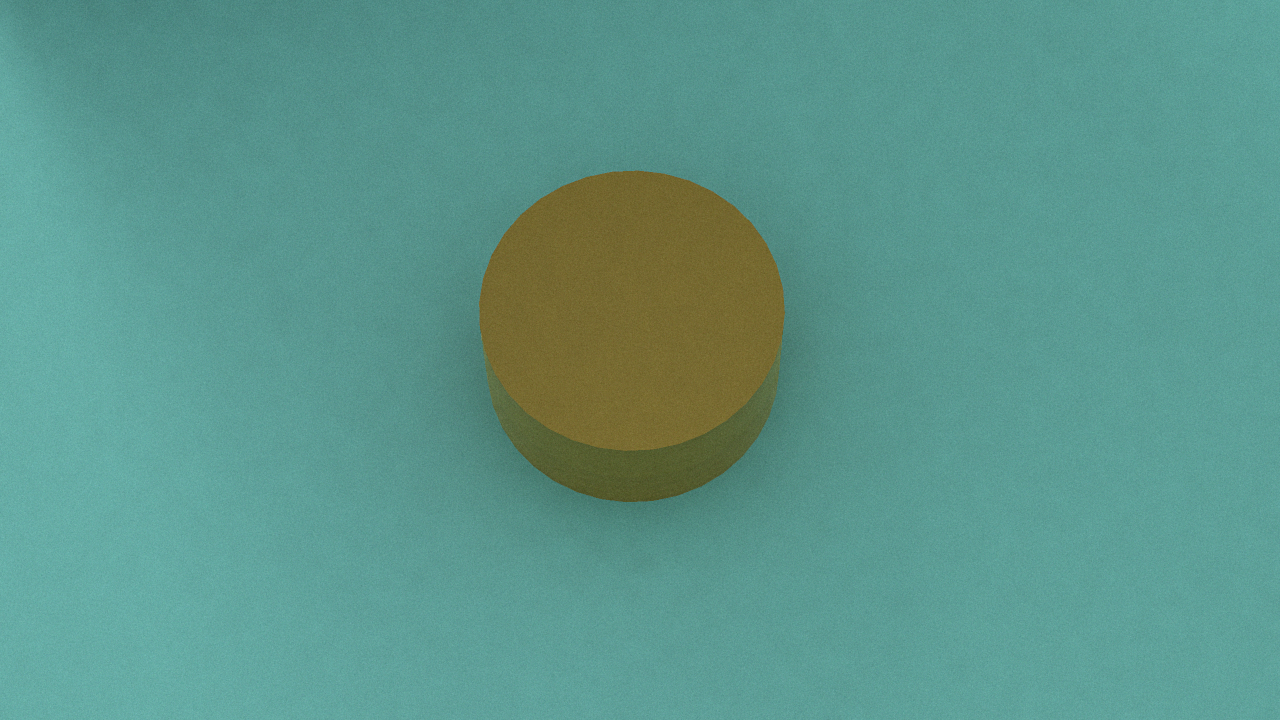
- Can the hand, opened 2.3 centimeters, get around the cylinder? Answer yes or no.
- No.
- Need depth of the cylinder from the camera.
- 40.8 centimeters.
